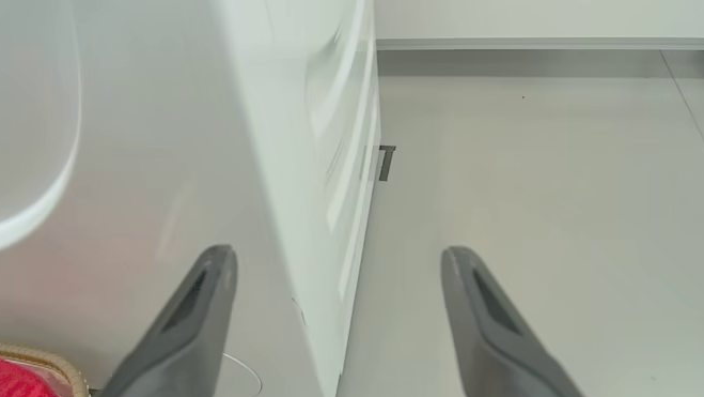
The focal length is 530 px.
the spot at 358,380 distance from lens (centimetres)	53.9
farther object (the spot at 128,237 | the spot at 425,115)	spot at 425,115
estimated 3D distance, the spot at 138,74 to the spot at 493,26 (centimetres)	77.0
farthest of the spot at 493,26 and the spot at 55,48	spot at 493,26
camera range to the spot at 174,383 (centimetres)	7.5
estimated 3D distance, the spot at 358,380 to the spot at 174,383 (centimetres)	49.2
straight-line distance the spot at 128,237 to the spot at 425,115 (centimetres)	67.1
